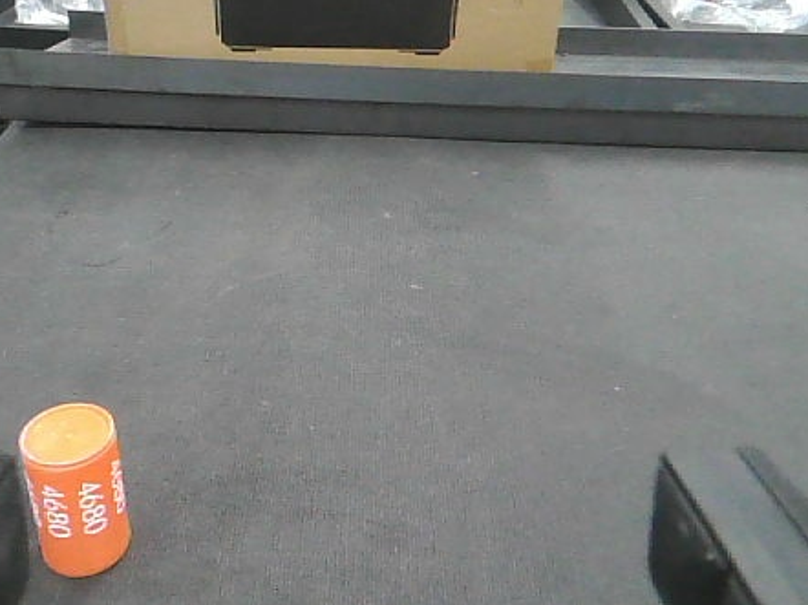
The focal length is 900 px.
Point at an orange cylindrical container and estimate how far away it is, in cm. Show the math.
Position in the image: (68, 445)
Edge pixels: (61, 406), (93, 572)
Span in pixels = sqrt((93 - 61)^2 + (572 - 406)^2) = 169 px
Actual span: about 8.4 cm
Depth = focal length * actual span / span in pixels = 900 * 8.4 / 169 = 44.7 cm
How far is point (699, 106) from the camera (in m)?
0.885
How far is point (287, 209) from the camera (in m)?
0.794
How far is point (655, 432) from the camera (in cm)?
55.9
